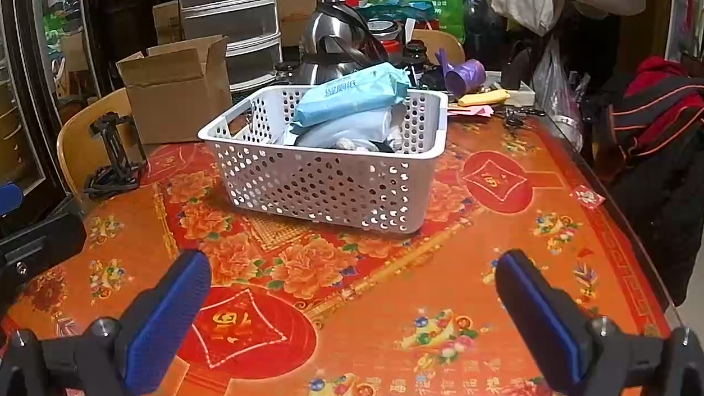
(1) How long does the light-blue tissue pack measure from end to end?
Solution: Maybe 145 millimetres.
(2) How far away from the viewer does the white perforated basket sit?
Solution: The white perforated basket sits about 381 millimetres away.
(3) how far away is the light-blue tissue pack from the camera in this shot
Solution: I'd estimate 407 millimetres.
